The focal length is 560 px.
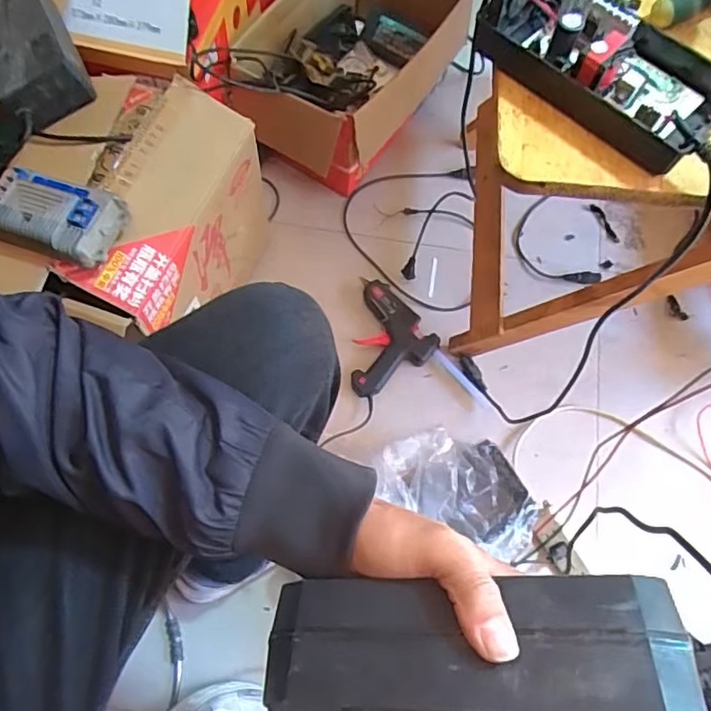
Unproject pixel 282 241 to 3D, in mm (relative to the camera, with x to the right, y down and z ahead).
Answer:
(-129, -202, 994)

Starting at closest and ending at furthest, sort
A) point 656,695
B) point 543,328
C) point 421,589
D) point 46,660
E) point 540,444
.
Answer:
point 656,695 → point 421,589 → point 46,660 → point 543,328 → point 540,444

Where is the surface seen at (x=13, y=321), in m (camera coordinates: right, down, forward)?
(-0.191, -0.019, 0.306)

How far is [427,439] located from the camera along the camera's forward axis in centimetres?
80.4

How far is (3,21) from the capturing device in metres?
0.667

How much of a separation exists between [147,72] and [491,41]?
1.865 ft

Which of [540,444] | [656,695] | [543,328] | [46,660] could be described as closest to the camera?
[656,695]

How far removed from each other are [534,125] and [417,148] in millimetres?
689

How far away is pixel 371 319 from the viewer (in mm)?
943

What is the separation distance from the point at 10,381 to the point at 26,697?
20.8cm

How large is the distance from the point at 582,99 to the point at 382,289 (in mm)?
555

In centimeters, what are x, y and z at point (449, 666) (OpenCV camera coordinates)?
(4.6, 15.5, 28.5)

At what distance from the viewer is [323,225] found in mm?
1025

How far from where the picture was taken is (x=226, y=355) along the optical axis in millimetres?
392

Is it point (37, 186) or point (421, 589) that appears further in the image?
point (37, 186)

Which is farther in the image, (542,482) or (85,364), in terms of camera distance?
(542,482)

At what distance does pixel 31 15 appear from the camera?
661mm

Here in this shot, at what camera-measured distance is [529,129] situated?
1.394 feet

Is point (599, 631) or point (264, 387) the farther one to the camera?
point (264, 387)

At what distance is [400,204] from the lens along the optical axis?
1034mm

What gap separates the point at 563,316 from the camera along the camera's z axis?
777mm

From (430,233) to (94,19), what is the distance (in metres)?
0.610

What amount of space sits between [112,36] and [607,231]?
86.5 cm
